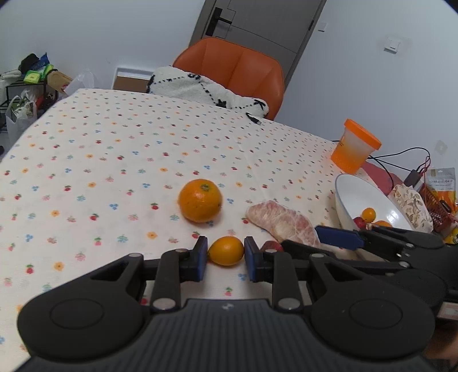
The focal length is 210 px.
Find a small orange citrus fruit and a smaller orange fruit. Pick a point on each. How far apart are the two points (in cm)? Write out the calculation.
Small orange citrus fruit: at (199, 198), depth: about 17.2 cm
Smaller orange fruit: at (226, 249), depth: about 15.3 cm
Difference in the image plane: about 4.3 cm
Depth difference = 17.2 - 15.3 = 1.9 cm
Total distance = sqrt(difference in the image plane^2 + depth difference^2) = sqrt(4.3^2 + 1.9^2) = 4.7 cm
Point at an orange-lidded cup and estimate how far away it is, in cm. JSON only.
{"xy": [357, 144], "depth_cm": 39.2}
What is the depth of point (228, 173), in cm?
26.4
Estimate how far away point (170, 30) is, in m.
1.143
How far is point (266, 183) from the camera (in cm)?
27.4
